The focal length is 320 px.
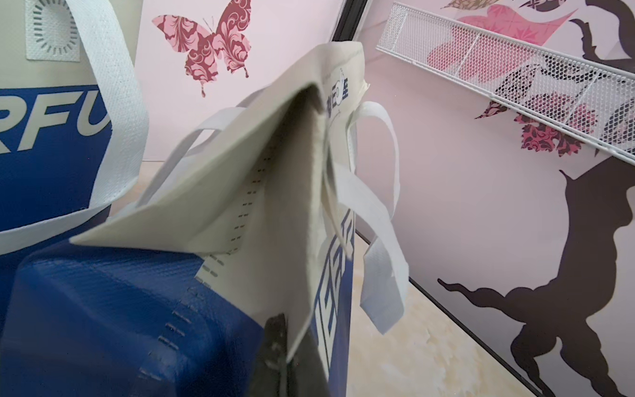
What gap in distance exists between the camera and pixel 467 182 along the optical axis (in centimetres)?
54.5

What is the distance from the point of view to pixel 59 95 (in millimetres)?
148

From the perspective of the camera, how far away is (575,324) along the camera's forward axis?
18.80 inches

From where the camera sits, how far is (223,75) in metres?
0.535

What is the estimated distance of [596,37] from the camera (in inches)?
16.94

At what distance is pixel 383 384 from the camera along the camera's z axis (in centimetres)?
34.0

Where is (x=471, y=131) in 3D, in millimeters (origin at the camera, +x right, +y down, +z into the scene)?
(243, -104, 535)

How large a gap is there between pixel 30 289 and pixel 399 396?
0.328 m

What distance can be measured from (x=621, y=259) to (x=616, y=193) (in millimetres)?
75

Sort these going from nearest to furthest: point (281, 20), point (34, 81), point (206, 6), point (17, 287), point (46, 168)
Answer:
point (17, 287), point (34, 81), point (46, 168), point (206, 6), point (281, 20)

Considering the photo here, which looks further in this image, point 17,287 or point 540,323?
point 540,323

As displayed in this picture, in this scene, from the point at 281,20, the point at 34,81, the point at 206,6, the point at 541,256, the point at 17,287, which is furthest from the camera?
the point at 281,20

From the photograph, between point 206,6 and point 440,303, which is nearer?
point 206,6

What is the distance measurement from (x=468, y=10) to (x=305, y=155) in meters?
0.577

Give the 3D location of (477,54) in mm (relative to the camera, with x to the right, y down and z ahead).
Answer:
(247, -213, 507)

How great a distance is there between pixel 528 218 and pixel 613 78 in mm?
191

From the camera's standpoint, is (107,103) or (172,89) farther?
(172,89)

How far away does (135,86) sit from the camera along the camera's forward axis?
0.498 feet

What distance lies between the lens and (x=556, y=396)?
0.497 m

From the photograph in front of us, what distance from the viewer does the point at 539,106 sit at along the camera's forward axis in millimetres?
465

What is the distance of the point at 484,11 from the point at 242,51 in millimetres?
401

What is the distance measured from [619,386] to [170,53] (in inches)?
28.47

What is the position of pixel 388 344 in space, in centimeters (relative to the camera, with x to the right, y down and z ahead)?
(7.5, 14.8, 38.6)
